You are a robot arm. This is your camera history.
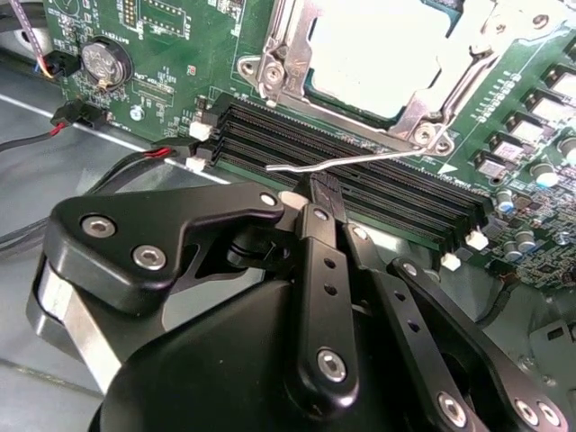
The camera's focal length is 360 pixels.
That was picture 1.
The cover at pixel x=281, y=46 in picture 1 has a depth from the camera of 0.140 m.
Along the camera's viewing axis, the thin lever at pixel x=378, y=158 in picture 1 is 0.170 m out.
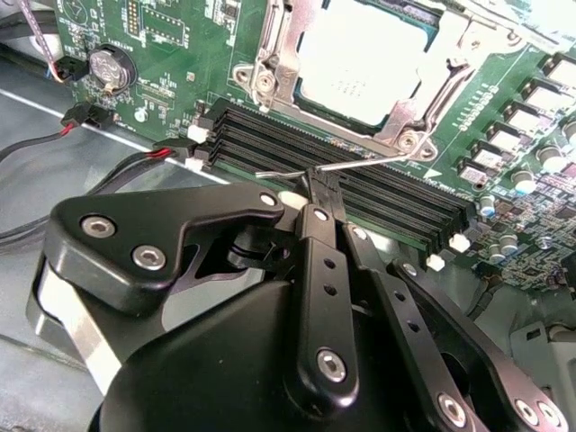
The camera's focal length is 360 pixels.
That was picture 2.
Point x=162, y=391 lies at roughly 0.054 m from the camera.
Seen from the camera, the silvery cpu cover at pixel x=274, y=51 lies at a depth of 0.147 m.
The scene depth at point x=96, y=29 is 0.169 m.
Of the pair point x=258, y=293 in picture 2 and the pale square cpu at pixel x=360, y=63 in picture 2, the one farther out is the pale square cpu at pixel x=360, y=63 in picture 2.
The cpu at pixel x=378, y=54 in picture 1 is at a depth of 0.132 m.
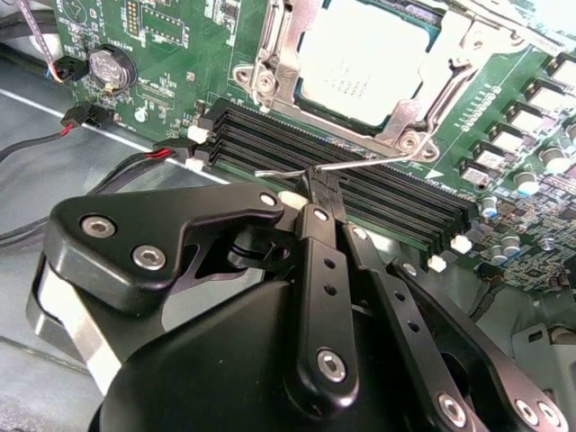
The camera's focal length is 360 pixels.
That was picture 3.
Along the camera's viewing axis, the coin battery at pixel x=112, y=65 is 0.173 m out.
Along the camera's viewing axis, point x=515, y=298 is 0.214 m out.
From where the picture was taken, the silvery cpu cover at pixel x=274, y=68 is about 0.152 m away.
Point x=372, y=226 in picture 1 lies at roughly 0.205 m from the camera.
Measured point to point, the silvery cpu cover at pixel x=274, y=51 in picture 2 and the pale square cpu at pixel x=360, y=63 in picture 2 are 0.036 m apart.
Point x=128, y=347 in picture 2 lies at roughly 0.064 m from the camera.
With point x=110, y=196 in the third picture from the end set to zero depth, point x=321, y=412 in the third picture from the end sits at -0.022 m.
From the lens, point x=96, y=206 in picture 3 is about 0.078 m away.
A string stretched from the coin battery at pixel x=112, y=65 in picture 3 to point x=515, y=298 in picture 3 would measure 0.260 m.
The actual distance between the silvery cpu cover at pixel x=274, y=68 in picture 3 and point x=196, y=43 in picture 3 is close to 0.039 m.
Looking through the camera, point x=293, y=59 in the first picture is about 0.142 m away.
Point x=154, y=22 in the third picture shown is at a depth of 0.158 m.
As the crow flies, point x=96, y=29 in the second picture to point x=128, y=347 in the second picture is 0.167 m.
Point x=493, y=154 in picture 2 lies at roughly 0.153 m from the camera.
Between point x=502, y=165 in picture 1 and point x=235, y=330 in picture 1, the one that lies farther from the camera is point x=502, y=165 in picture 1.
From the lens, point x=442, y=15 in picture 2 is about 0.122 m away.
